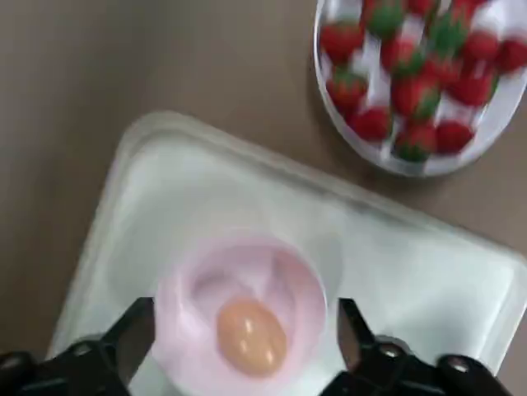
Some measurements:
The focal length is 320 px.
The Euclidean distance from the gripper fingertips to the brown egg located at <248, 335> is 0.083 metres.
